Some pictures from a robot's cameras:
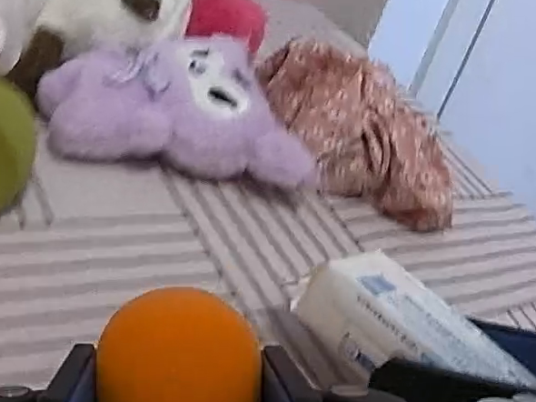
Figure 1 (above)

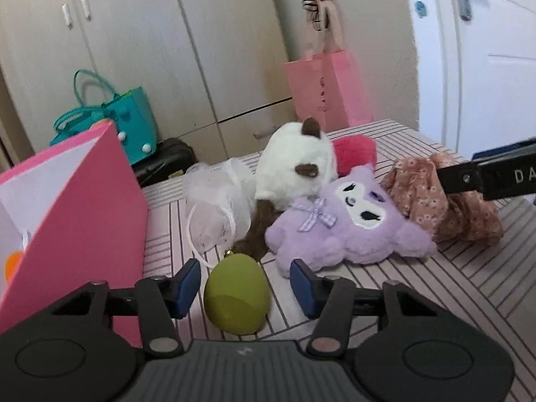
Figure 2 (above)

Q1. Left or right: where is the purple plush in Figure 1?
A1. Left

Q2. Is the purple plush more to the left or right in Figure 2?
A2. Right

